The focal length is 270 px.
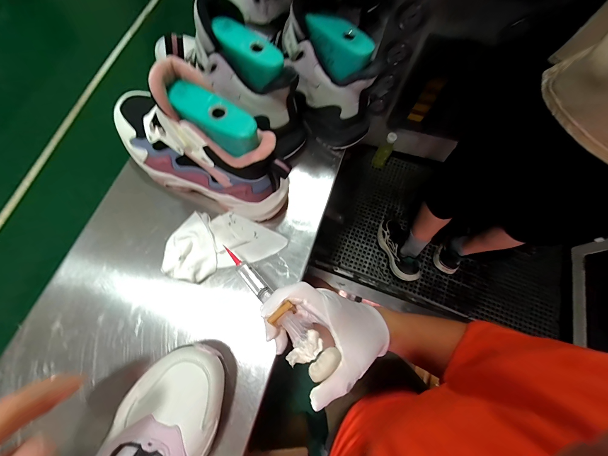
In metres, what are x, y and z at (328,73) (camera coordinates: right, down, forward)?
(0.029, -0.186, 0.320)

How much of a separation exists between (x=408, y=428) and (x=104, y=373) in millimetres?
328

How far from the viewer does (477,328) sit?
0.352 m

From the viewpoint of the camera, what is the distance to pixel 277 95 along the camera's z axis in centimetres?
29.7

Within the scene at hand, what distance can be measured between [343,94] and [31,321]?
45.5 centimetres

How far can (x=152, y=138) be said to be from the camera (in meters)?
0.325

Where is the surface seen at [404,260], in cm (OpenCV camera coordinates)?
(37.5, 12.0, 99.3)

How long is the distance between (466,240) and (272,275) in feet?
2.969

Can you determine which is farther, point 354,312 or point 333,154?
point 333,154

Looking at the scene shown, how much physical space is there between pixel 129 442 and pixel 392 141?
1.161 meters

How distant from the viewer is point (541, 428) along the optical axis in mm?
178

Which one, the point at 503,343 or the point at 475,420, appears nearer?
the point at 475,420

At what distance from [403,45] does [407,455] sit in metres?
0.960

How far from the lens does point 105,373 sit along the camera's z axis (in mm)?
302

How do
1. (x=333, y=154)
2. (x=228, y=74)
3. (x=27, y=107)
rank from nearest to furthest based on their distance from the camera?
(x=228, y=74)
(x=333, y=154)
(x=27, y=107)

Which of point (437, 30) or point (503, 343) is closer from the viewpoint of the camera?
point (503, 343)

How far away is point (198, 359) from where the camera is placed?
0.842ft

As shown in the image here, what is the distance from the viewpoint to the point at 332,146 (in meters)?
0.404

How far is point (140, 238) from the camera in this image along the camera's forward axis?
1.306ft

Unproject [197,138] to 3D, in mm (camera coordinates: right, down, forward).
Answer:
(-107, -90, 266)

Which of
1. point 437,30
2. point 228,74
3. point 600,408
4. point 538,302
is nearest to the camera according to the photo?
point 600,408

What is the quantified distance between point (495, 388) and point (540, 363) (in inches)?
1.61

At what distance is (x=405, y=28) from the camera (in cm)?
75.5
